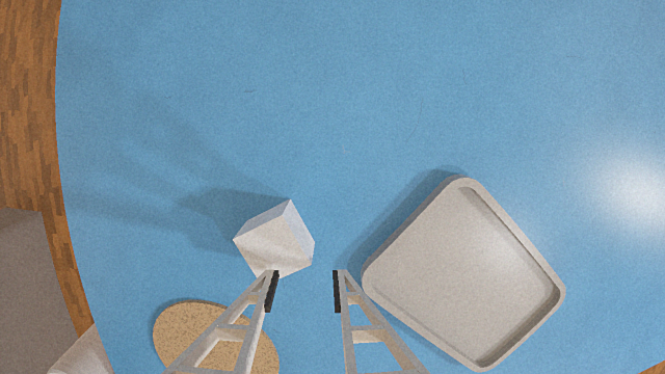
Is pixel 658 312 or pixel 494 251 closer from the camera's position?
pixel 494 251

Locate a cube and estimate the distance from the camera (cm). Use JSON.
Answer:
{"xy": [275, 241], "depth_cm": 15.9}

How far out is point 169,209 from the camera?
0.615ft

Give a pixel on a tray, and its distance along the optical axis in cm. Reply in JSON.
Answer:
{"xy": [463, 275], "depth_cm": 19.3}

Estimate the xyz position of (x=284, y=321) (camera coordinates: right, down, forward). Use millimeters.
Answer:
(-32, 90, 204)

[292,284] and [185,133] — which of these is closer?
[185,133]

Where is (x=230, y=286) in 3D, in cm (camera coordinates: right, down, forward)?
(-6.6, 6.4, 19.9)

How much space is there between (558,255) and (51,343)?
1.596m

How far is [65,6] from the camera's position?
15.5 centimetres

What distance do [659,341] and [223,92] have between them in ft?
1.710

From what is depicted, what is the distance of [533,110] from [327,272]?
0.162m

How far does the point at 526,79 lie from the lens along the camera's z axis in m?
0.167

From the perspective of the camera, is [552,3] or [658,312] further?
[658,312]

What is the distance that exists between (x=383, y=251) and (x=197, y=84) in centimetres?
14.3

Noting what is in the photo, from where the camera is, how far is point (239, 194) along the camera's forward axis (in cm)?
18.5

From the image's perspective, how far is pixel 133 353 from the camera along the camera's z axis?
0.714 ft

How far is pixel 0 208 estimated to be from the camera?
93.1 cm

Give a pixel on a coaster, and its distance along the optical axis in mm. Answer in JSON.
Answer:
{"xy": [192, 322], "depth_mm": 202}

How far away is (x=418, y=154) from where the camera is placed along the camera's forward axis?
179 mm

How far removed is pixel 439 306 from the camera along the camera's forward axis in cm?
19.8
